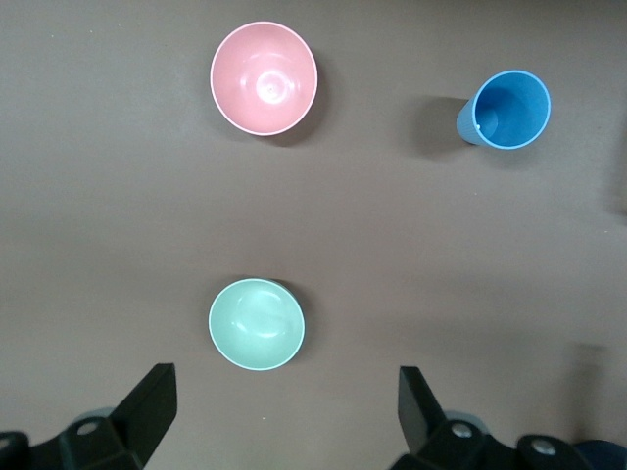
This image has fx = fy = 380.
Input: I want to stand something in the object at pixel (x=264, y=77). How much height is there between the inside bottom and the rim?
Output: 4.0 cm
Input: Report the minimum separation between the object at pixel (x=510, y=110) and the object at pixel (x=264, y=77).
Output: 17.6 cm
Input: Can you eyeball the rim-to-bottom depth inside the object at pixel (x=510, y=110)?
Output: 10.1 cm
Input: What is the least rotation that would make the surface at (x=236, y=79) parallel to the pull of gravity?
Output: 46 degrees
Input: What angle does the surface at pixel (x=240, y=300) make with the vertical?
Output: 57 degrees
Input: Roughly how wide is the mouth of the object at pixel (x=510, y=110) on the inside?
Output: 7.7 cm
